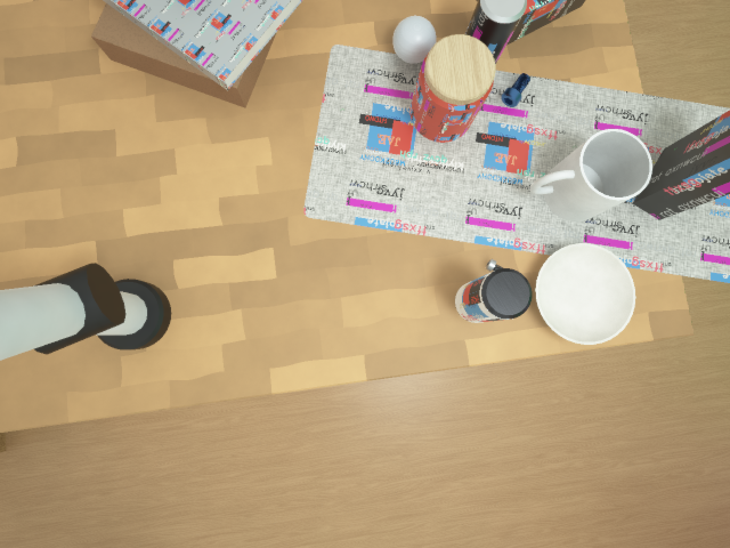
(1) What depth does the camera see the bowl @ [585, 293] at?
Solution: About 653 millimetres.
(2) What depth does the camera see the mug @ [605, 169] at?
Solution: About 654 millimetres.
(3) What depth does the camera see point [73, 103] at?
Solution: About 662 millimetres.
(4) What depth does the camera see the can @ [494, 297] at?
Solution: About 516 millimetres.
